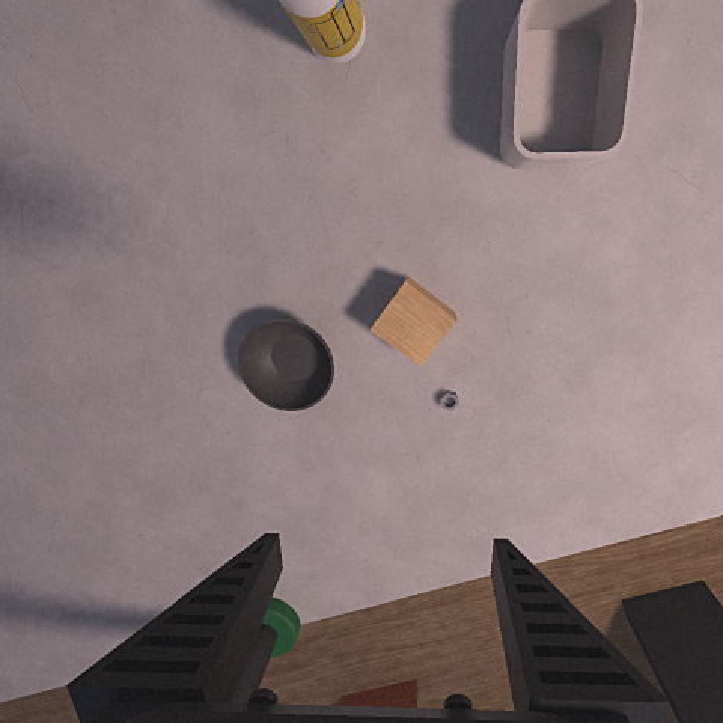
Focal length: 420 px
Gripper needs to go left or right to reach the bin @ (568, 82)?
Answer:
right
Give the horizontal offset in the image from the fingertips to the nut @ (449, 395). (Unit: metres)
Answer:
right by 0.039
Say whether the arm needs to shift left or right to align with the surface at (311, 131).
Answer:
left
The block @ (414, 321) vs. the surface at (658, 369) — which is nearer the gripper?
Answer:
block @ (414, 321)
Would a move to the left bring the gripper in line with the bowl @ (286, 365)? Answer yes or no.
Answer:
yes
if the hand moves 0.7 m straight ahead, does it still fall short of the bin @ (568, 82)
Answer yes or no.
Answer:
no
